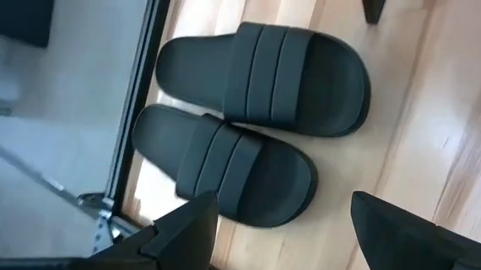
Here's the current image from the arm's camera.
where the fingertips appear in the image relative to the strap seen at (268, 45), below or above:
below
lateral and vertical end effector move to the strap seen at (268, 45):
0.3 cm to the left / 6.4 cm up
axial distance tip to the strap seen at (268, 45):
19.9 cm
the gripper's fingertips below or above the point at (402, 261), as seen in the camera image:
above
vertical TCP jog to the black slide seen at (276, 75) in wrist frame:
3.7 cm up
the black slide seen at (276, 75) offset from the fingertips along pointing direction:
18.4 cm
